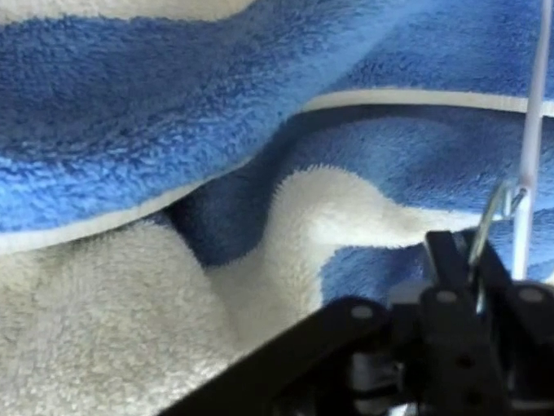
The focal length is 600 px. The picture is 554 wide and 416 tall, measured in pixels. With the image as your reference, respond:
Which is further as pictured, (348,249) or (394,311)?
(348,249)

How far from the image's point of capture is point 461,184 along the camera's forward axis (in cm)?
26.1

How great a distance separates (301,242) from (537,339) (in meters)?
0.131

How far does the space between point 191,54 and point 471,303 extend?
0.117m

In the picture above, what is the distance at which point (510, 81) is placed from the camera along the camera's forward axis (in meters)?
0.273

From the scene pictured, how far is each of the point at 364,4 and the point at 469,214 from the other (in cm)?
10.5

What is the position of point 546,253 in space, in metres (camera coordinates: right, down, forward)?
(0.138, 0.023, 0.294)

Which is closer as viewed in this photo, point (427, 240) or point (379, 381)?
point (379, 381)

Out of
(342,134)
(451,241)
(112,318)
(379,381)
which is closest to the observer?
(379,381)

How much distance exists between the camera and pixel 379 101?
0.259 m

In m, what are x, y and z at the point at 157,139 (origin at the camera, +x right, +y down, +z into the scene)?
(-0.033, -0.020, 0.174)

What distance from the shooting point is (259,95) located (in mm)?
188

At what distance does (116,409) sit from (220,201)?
8.2 centimetres

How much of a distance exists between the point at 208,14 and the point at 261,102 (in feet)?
0.117

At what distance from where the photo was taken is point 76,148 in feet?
0.544

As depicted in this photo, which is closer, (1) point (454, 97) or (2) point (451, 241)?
(2) point (451, 241)

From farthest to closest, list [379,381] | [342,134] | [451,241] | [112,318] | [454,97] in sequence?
[454,97]
[342,134]
[112,318]
[451,241]
[379,381]

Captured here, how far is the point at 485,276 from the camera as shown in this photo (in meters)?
0.136

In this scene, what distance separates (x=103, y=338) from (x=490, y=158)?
0.183 meters

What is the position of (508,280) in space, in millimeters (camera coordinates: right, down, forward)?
(52, 16, 131)

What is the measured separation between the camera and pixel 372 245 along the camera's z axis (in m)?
0.251

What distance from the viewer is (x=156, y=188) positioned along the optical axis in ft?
0.592

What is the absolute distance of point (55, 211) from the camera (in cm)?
17.0
